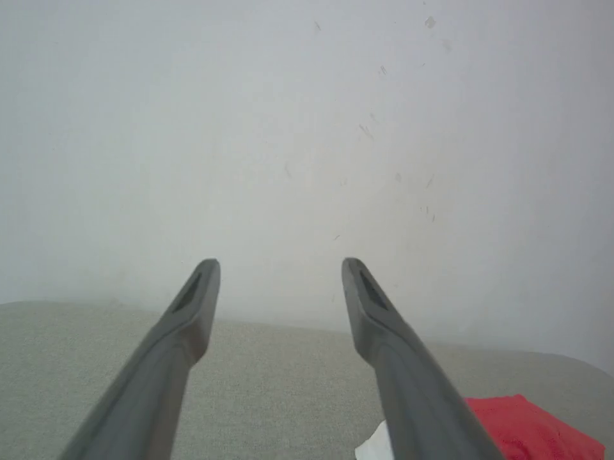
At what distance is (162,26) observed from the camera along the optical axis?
44.3cm

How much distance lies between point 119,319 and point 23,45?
0.425 m

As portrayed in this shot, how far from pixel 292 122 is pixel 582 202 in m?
0.610

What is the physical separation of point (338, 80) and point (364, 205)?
21.7 cm

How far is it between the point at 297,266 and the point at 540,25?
0.597 meters

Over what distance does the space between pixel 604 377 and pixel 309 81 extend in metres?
0.710

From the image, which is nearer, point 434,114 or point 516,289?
point 434,114

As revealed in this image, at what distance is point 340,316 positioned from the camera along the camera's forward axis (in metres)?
0.656

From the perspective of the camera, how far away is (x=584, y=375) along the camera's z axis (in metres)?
0.538

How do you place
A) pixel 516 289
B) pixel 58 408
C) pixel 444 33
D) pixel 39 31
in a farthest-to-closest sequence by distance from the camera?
1. pixel 516 289
2. pixel 444 33
3. pixel 39 31
4. pixel 58 408

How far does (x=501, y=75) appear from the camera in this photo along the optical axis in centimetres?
54.4

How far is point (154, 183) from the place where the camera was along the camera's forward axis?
515 millimetres

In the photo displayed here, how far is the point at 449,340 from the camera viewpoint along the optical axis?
72.1cm

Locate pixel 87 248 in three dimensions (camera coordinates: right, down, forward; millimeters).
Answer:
(-386, 32, 535)

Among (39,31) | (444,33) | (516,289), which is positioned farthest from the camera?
(516,289)

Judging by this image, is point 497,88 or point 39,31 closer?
point 39,31

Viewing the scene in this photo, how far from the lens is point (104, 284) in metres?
0.562

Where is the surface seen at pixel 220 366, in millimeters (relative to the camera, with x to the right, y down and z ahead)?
(-98, 155, 357)

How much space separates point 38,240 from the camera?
518 millimetres

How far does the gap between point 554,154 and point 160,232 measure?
0.746 metres

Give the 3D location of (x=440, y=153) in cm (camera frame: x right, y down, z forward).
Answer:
(23.7, -13.6, 57.0)

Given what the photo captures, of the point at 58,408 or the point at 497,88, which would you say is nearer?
the point at 58,408

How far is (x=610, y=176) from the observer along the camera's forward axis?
2.098ft
